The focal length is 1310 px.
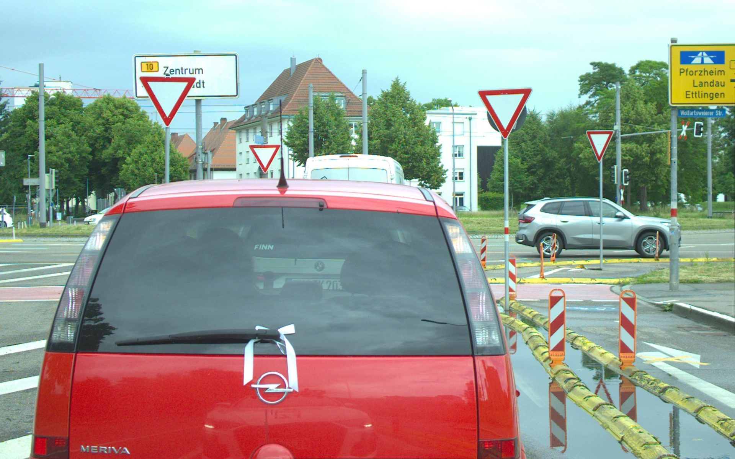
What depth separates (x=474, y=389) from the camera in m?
3.99

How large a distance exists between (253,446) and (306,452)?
16 cm

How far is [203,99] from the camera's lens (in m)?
23.1

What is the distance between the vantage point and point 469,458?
398 centimetres

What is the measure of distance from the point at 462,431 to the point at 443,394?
0.41ft

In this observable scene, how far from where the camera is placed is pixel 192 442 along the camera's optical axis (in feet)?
12.9

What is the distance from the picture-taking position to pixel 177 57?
23.1 m

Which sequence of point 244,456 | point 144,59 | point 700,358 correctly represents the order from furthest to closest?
point 144,59 → point 700,358 → point 244,456

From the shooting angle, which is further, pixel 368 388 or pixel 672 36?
pixel 672 36

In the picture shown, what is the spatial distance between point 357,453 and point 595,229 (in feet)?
105

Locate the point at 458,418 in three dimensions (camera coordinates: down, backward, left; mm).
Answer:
(583, -3979, -285)

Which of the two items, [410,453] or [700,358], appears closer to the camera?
[410,453]

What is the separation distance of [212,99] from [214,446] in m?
19.6

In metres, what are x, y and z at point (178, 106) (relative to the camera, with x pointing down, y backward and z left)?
(-1.72, -19.06, 2.71)

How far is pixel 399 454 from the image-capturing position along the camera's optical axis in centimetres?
394

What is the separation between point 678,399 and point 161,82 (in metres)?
10.8

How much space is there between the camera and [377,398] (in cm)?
395

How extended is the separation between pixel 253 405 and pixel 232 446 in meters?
0.13

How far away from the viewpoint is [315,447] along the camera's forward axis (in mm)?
3910

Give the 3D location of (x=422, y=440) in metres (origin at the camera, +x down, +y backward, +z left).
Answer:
(0.64, -3.95, -0.17)

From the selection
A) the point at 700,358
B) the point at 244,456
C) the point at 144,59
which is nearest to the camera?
the point at 244,456

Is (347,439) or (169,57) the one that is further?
(169,57)

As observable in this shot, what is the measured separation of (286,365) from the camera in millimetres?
3950
